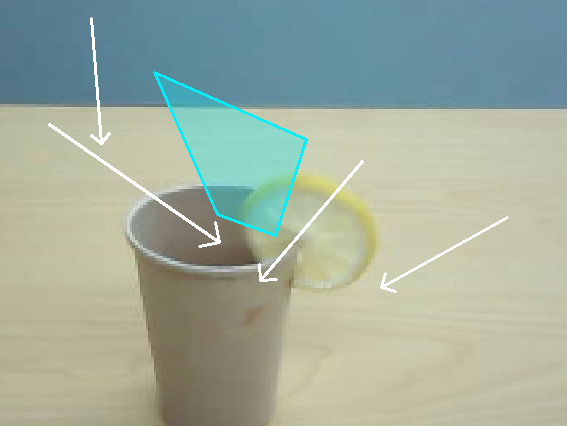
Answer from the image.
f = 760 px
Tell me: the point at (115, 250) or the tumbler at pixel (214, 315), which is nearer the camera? tumbler at pixel (214, 315)
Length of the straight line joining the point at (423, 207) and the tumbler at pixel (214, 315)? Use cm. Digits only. 28.2
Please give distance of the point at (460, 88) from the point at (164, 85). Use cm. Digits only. 28.0
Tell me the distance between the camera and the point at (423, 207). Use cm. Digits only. 54.1
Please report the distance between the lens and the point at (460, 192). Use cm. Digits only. 56.6
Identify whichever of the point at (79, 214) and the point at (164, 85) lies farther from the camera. point at (164, 85)
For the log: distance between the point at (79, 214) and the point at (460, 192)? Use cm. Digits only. 27.4
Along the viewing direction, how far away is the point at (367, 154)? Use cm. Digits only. 62.9
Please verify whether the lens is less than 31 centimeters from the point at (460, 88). No.
